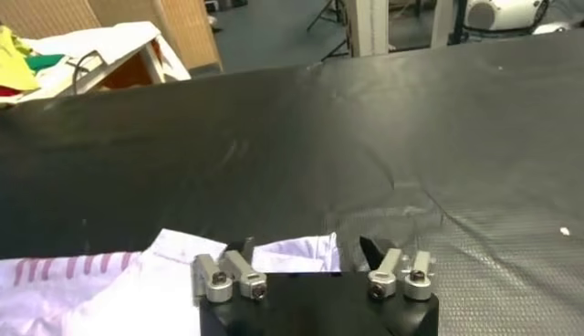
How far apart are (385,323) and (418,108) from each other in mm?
314

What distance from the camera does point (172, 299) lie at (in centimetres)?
23.8

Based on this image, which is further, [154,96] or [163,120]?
[154,96]

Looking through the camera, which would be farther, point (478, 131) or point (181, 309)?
point (478, 131)

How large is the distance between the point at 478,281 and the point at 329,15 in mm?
3653

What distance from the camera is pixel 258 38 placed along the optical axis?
3.223 metres

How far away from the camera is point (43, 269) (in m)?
0.276

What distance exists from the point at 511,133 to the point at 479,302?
0.202 metres

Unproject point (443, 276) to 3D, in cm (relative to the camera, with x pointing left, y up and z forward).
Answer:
(-11.0, -7.6, 22.0)

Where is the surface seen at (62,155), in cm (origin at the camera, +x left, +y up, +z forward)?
(35.8, 2.7, 45.9)

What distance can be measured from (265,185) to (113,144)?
0.281 m

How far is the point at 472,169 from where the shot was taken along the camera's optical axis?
29.0cm

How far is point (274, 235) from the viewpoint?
10.88 inches

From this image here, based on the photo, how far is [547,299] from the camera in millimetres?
196

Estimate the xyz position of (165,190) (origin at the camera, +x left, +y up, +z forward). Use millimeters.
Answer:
(151, -20, 352)

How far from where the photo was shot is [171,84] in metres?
0.581

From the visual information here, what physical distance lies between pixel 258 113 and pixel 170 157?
13.9cm

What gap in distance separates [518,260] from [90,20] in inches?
102.86

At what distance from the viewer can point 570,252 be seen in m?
0.215

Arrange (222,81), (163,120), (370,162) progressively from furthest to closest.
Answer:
(222,81) → (163,120) → (370,162)

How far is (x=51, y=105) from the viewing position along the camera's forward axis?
0.619m

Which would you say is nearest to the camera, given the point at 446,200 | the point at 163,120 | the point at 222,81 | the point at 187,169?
the point at 446,200
